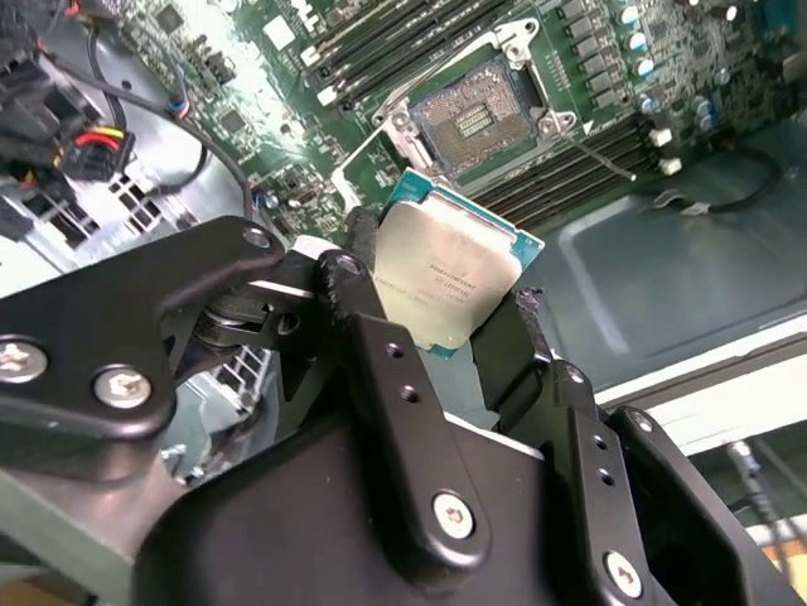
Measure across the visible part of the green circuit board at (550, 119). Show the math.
Real span ≈ 34.1 cm
Opposite edges: (191, 119), (778, 119)
Apparent span = 778 - 191 = 587 px
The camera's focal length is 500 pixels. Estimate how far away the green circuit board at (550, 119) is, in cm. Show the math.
Distance = focal length · real span / apparent span = 500 · 34.1 / 587 = 29.0 cm
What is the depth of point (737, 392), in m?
0.205
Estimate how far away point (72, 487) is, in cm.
5.7
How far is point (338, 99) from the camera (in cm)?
27.5
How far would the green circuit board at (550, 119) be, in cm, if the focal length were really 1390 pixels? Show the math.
Distance = focal length · real span / apparent span = 1390 · 34.1 / 587 = 80.7 cm
